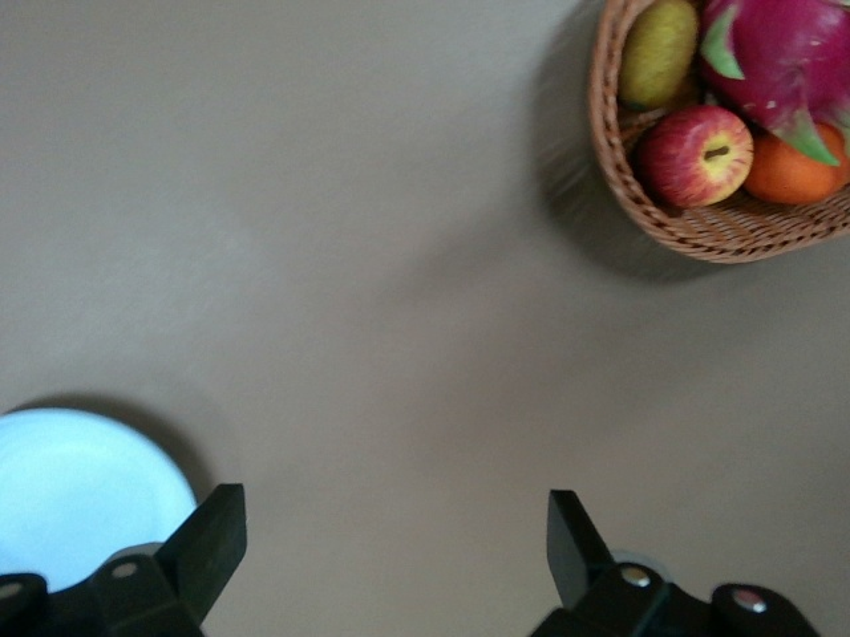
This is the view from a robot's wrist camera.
Which vertical image direction gets the gripper lined up with the dragon fruit at (774, 56)? up
Would a leftward move of the gripper carry it toward the dragon fruit at (774, 56)? no
Does the apple show up to the left of the hand in the frame? no
Image-space vertical direction needed to move the dragon fruit at (774, 56) onto the apple: up or down? down
